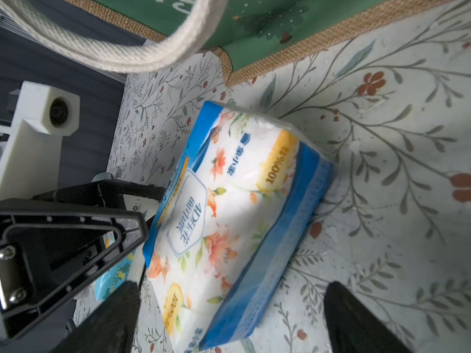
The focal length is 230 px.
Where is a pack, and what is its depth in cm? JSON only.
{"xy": [228, 211], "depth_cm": 11.9}
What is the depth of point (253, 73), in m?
0.233
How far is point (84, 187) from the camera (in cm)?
18.7
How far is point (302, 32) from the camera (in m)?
0.186
